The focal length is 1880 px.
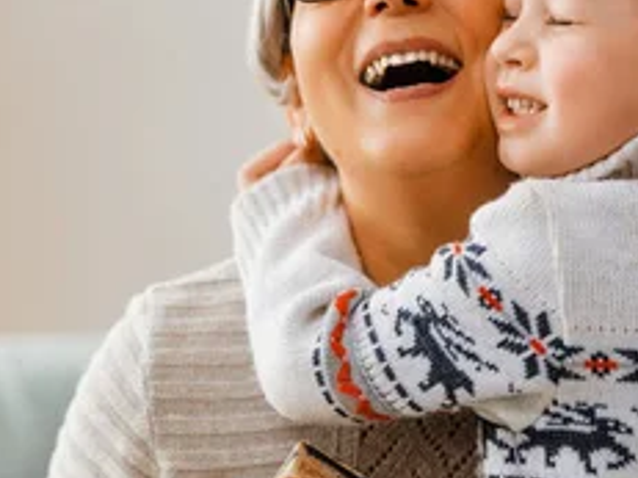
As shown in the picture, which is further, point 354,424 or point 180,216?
point 180,216

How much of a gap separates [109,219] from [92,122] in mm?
244

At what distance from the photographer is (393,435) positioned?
158 cm

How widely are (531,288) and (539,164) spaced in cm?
17

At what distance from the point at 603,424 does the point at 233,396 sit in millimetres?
419

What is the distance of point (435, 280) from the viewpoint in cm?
135

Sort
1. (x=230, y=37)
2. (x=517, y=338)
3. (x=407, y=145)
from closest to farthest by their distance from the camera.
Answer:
(x=517, y=338) < (x=407, y=145) < (x=230, y=37)

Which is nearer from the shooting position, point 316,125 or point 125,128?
point 316,125

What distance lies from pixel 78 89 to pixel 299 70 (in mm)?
3136

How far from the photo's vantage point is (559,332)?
1297mm

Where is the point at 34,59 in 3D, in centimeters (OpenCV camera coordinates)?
(-70, -45, 472)

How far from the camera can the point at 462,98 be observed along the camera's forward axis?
5.19 feet

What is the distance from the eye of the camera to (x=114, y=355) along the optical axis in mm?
1667

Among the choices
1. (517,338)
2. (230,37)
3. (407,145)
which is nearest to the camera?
(517,338)

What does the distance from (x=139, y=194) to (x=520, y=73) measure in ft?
10.8

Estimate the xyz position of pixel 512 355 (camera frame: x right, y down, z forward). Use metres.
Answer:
(0.13, 0.08, 1.30)

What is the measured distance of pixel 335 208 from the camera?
165 cm

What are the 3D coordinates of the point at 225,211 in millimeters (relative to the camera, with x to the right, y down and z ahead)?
(-230, -68, 4649)

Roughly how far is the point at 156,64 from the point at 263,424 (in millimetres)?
3179

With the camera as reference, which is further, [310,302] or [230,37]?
[230,37]

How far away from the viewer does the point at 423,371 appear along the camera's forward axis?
52.3 inches

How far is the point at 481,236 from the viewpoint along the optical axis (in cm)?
135

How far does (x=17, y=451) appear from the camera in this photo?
202cm
